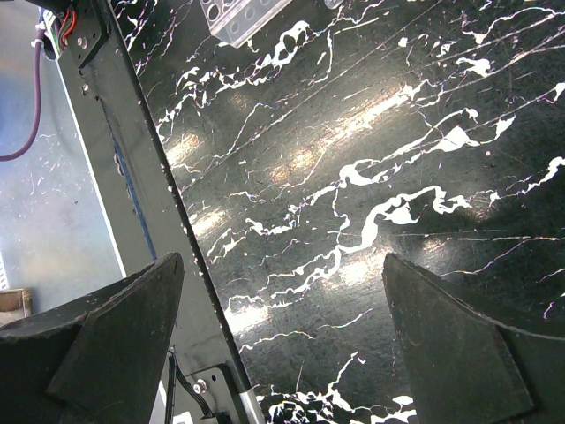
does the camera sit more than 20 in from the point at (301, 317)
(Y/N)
N
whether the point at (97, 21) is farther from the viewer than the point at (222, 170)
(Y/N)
Y
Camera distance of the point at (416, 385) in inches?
4.4
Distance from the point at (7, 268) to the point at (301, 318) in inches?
23.5
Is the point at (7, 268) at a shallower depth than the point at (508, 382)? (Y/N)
N
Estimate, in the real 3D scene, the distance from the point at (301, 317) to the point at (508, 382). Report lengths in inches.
9.6
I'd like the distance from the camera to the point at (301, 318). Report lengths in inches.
11.8
